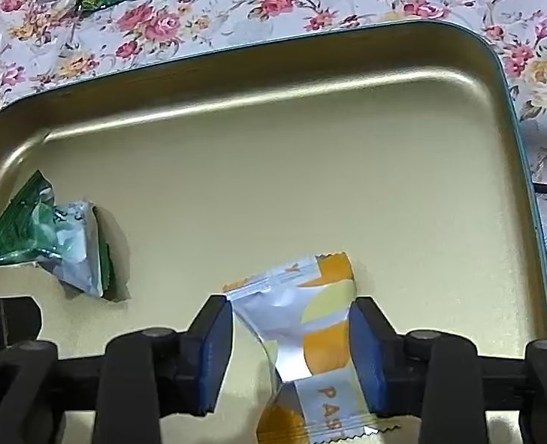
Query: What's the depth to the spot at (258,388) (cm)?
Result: Around 22.3 cm
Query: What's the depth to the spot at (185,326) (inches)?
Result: Around 9.7 in
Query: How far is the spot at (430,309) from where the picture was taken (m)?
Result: Around 0.216 m
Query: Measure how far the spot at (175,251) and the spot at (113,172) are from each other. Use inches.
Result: Around 2.8 in
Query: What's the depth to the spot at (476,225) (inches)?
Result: Around 8.9 in
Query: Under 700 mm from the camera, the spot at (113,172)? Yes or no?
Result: Yes
